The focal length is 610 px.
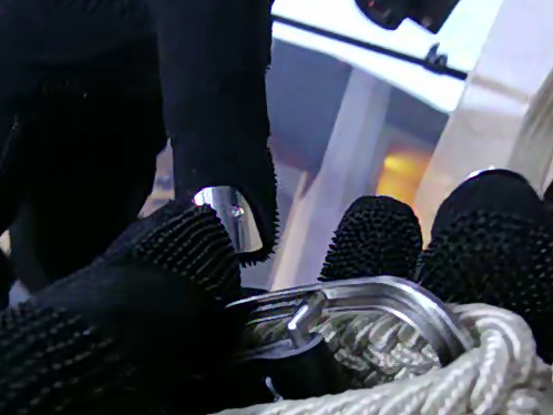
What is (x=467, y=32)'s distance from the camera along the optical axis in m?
0.98

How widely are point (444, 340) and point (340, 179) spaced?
817mm

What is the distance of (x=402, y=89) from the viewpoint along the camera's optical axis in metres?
1.03

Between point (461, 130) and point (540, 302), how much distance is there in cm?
70.4

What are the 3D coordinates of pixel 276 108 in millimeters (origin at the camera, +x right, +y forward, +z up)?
(3, 956, 145)

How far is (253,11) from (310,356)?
0.308ft

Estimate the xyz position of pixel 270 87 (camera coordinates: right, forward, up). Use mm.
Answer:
(-5, 980, 180)

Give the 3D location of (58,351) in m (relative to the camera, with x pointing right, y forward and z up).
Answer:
(-0.024, 0.068, -0.016)

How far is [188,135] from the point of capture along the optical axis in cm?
14.1

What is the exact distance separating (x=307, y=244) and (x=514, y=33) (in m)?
0.33

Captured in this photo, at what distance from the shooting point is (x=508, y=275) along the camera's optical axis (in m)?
0.09

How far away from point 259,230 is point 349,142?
2.715 feet

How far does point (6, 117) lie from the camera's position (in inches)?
6.52

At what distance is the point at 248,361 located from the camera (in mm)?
88

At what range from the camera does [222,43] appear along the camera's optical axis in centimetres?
14.6

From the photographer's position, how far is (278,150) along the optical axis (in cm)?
90.1

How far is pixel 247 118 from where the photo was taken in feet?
0.47
